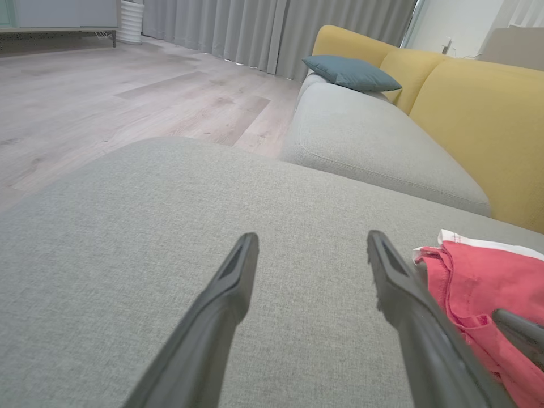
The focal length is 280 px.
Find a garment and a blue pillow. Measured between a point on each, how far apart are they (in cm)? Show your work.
Garment: at (488, 275), depth ~ 23.0 cm
Blue pillow: at (349, 72), depth ~ 159.3 cm
Difference in the image plane ~ 88.4 cm
Depth difference = 159.3 - 23.0 = 136.3 cm
Straight-line distance = sqrt(difference in the image plane**2 + depth difference**2) = sqrt(88.4**2 + 136.3**2) = 162.5 cm
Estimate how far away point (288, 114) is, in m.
2.119
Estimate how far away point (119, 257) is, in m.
0.222
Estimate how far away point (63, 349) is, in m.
0.162
